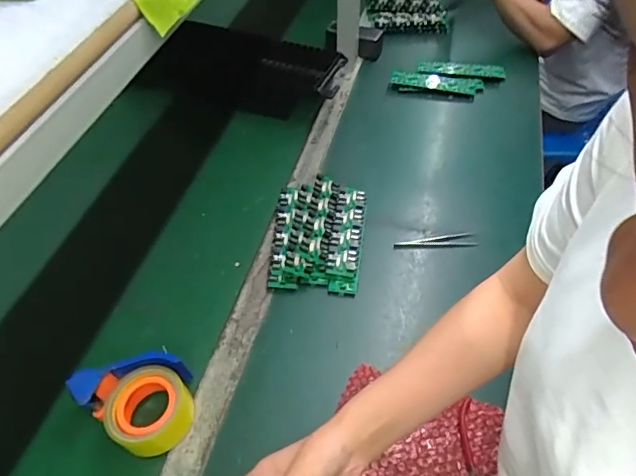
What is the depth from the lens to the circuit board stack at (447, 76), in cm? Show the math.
Edge pixels: (394, 71), (503, 80)
Real span parallel to the image plane ≈ 23.5 cm
Span in the image = √((503 − 394)² + (80 − 71)²) = 109 px
Focal length ≈ 480 px
Depth = focal length × real span / span in the image = 480 × 23.5 / 109 = 103.5 cm
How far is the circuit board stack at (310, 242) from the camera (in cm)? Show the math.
Edge pixels: (319, 174), (307, 285)
Real span parallel to the image plane ≈ 18.0 cm
Span in the image = √((319 − 307)² + (285 − 174)²) = 112 px
Depth = focal length × real span / span in the image = 480 × 18.0 / 112 = 77.1 cm
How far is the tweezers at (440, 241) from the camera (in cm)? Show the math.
Edge pixels: (393, 245), (477, 242)
Real span parallel to the image plane ≈ 13.5 cm
Span in the image = √((477 − 393)² + (245 − 242)²) = 84 px
Depth = focal length × real span / span in the image = 480 × 13.5 / 84 = 77.1 cm
